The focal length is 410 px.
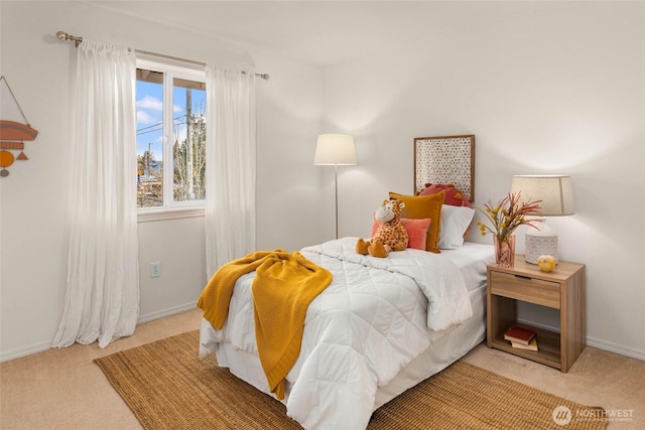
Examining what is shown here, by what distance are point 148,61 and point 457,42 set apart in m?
2.60

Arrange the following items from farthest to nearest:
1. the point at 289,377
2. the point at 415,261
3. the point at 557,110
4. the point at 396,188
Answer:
the point at 396,188
the point at 557,110
the point at 415,261
the point at 289,377

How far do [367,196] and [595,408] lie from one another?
272 cm

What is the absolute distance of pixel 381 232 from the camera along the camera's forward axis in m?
2.94

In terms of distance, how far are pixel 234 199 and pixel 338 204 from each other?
1.31 meters

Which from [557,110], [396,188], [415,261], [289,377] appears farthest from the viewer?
[396,188]

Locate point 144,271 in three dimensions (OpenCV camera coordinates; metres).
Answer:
(-1.49, 0.47, 3.41)

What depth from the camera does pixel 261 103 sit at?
4.14 meters

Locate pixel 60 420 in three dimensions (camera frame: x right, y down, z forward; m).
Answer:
(-1.33, 1.05, 2.07)

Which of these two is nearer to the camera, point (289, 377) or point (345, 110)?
point (289, 377)

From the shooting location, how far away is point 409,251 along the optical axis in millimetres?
2863

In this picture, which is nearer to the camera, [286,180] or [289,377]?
[289,377]

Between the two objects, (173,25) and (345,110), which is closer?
(173,25)

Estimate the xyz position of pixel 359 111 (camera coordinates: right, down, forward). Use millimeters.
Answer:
(395, -1116, 4367)

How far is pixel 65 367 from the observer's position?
2631mm

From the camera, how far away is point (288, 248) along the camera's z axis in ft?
14.8

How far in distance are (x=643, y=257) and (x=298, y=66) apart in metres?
3.52

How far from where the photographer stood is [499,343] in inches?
113

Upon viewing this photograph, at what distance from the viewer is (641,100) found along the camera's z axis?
103 inches

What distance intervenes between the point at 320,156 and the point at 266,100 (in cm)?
81

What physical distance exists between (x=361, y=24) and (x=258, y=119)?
1365 mm

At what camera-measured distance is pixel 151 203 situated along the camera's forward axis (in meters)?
3.57

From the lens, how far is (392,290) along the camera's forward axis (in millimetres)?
2168
